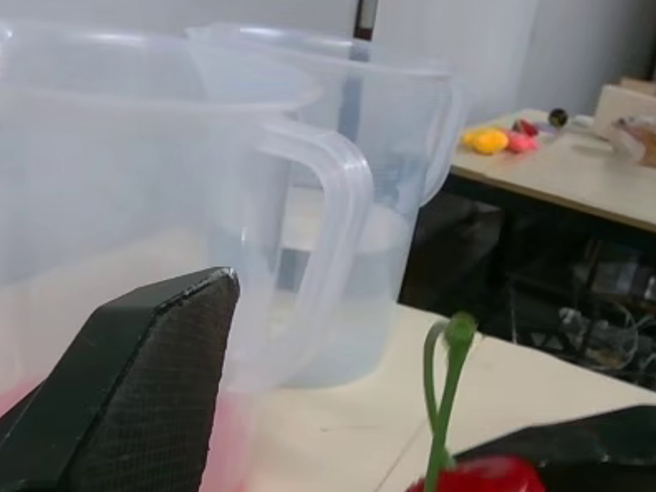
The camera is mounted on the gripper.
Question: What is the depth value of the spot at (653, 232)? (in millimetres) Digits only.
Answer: 1086

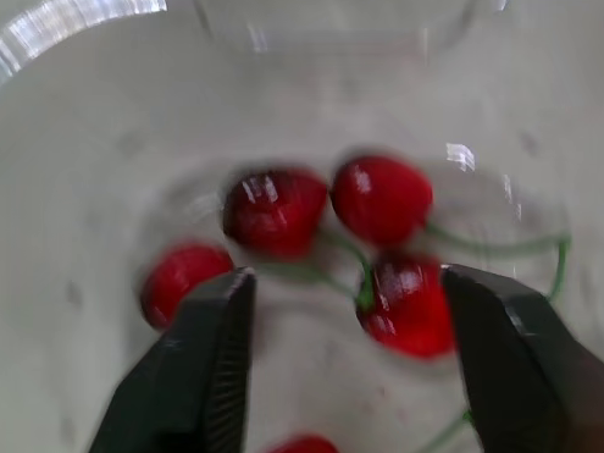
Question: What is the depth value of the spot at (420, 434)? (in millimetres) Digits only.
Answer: 140

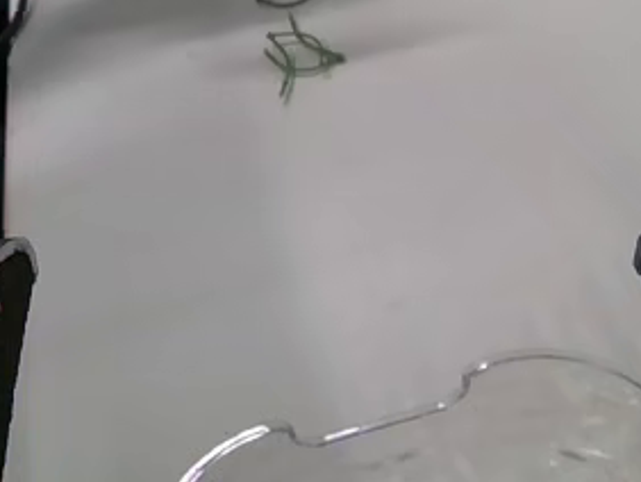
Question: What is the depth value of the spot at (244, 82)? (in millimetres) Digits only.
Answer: 461

